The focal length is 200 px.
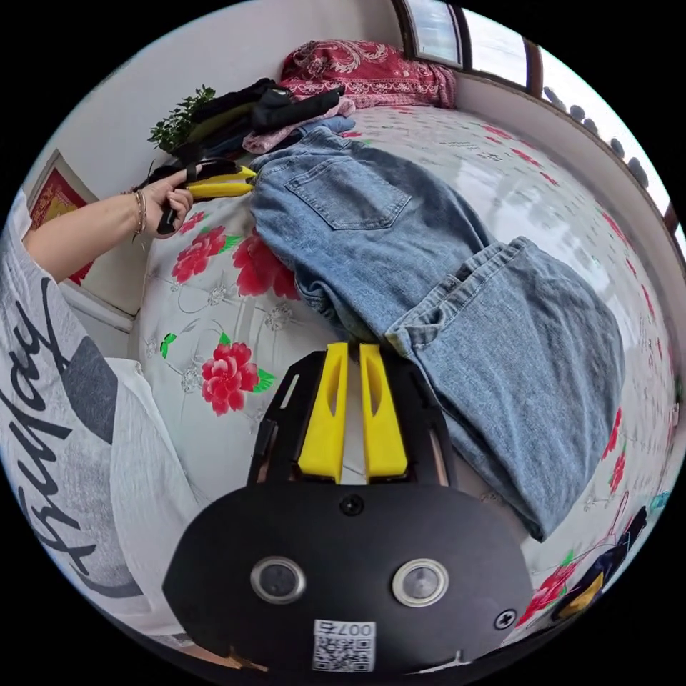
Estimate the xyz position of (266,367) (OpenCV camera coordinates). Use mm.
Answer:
(-70, 15, 171)

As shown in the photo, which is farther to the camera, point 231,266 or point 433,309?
point 231,266

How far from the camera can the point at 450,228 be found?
17.7cm

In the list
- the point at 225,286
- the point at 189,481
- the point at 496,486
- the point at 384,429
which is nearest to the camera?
the point at 384,429

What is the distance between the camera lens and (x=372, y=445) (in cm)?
6.5

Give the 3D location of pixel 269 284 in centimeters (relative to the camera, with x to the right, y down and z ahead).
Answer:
(-8.2, -7.3, 20.2)

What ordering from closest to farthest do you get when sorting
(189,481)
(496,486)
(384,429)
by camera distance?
(384,429)
(496,486)
(189,481)

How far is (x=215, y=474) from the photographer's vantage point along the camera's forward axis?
14.5cm

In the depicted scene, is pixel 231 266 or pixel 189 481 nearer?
pixel 189 481

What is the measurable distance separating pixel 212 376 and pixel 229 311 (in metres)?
0.073

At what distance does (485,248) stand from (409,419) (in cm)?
20.1

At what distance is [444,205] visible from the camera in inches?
6.82

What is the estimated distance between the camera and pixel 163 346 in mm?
201

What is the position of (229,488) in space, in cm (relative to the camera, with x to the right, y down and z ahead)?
(-10.6, 12.5, 14.0)

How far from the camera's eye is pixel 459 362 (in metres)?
0.134

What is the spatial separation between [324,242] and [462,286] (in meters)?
0.140

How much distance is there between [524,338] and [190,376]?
326 mm

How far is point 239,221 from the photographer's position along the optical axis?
25.7 cm

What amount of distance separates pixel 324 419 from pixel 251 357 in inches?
5.18

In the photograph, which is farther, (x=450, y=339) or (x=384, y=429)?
(x=450, y=339)

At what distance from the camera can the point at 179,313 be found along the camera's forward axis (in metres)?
0.213

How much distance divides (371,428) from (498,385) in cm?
11.8

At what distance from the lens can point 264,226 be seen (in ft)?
0.629
